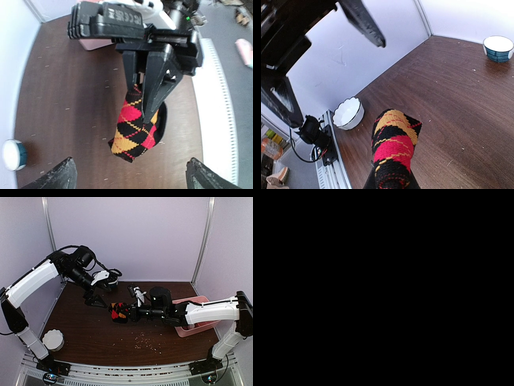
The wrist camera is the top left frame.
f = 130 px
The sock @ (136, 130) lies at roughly fourteen centimetres from the camera.
